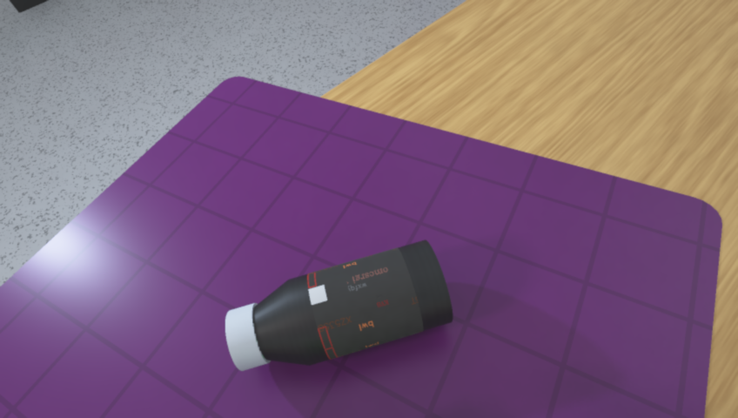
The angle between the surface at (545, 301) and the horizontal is 0°.
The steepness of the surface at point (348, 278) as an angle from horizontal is 11°.
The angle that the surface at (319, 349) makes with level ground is 70°.
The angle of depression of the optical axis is 53°.
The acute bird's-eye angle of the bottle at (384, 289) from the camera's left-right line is 15°.
